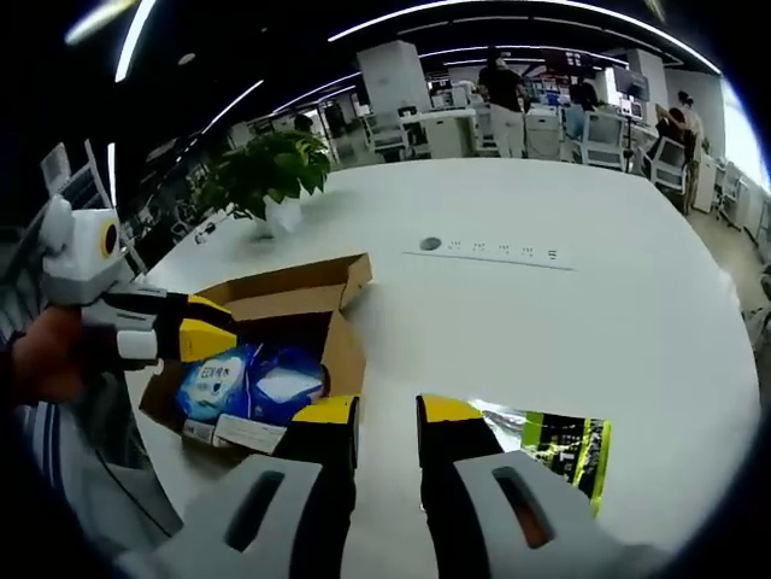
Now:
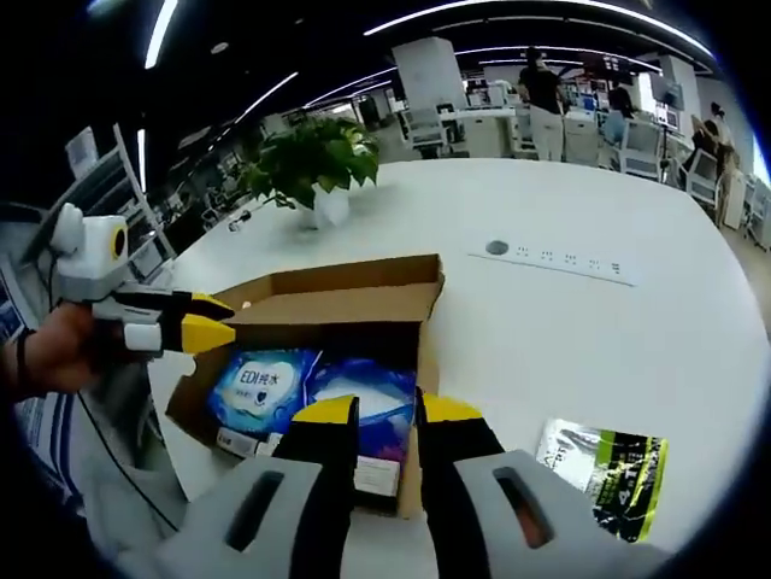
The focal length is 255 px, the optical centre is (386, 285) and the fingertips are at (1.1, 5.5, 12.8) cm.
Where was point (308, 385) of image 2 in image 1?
[250, 373]
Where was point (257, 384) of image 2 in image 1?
[213, 377]
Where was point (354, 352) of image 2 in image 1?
[286, 342]
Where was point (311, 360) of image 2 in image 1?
[253, 351]
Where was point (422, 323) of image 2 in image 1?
[333, 313]
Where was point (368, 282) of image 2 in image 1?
[309, 283]
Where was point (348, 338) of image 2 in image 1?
[281, 330]
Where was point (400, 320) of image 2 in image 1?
[318, 311]
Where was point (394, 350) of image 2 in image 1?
[314, 338]
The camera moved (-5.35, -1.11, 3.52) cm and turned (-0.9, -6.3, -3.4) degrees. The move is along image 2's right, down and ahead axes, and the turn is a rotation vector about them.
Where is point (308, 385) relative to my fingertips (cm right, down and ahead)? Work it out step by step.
Same point in image 1: (250, 373)
Lens distortion: too large to triangulate
Depth ≈ 23.0 cm
Right of the camera ≈ -7.8 cm
Down from the camera ≈ 9.9 cm
From the fingertips = (right, down, depth) - fingertips = (-7.8, 9.9, 23.0) - (1.1, 5.5, 12.8) = (-8.9, 4.4, 10.2) cm
Between the fingers? no
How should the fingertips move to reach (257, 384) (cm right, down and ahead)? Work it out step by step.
Same point in image 1: (213, 377)
Lens distortion: too large to triangulate
Depth ≈ 25.7 cm
Right of the camera ≈ -15.4 cm
Down from the camera ≈ 11.8 cm
From the fingertips = (right, down, depth) - fingertips = (-15.4, 11.8, 25.7) - (1.1, 5.5, 12.8) = (-16.5, 6.3, 12.9) cm
Between the fingers? no
